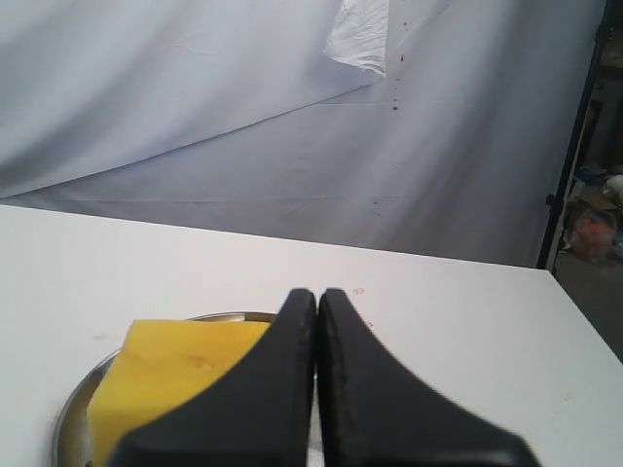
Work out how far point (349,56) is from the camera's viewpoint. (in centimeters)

112.0 centimeters

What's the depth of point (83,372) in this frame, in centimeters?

42.4 centimeters

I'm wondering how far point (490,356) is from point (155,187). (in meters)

0.970 meters

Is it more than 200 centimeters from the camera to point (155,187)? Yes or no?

no

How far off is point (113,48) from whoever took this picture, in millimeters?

1127 millimeters

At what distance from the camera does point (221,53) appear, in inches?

44.8 inches

